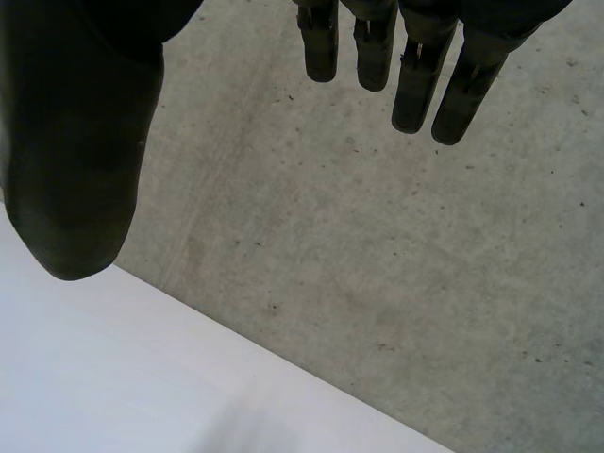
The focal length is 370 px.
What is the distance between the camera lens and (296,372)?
0.658m

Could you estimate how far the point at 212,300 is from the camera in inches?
27.44

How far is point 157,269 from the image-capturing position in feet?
2.332

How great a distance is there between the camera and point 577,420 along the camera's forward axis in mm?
606

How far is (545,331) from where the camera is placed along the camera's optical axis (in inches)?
23.76

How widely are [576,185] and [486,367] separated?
33.0cm

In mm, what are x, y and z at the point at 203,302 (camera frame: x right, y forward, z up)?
(-179, 699, -149)

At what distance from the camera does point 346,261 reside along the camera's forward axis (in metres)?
0.650

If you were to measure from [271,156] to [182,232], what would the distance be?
0.220 metres

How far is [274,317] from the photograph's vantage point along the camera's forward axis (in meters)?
0.679

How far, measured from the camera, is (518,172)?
59.6cm

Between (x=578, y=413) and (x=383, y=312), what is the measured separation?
352 millimetres

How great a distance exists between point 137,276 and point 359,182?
45.6 cm

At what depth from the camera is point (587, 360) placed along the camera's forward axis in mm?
596

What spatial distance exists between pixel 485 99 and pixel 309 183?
316mm

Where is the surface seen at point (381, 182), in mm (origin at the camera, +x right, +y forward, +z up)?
(141, 632, 69)

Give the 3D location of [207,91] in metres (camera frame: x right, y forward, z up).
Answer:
(-0.165, 0.670, 0.239)

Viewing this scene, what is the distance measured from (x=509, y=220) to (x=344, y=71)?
367mm
